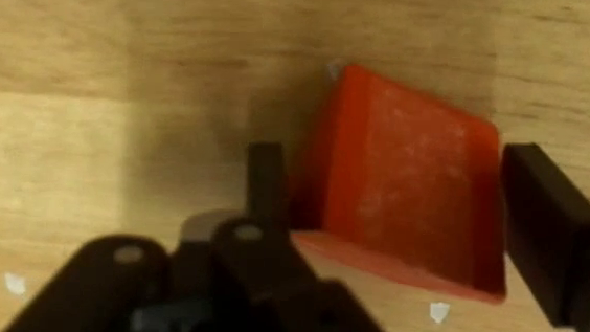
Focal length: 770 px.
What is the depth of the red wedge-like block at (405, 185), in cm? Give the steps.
Physical size ≈ 4.5 cm
Endpoints: (306, 146), (503, 225)
Size in pixels = sqrt((503 - 306)^2 + (225 - 146)^2) = 212 px
Depth = focal length * physical size / size in pixels = 770 * 4.5 / 212 = 16.3 cm
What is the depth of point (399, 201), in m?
0.156
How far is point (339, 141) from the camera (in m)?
0.157
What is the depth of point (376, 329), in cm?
9.3
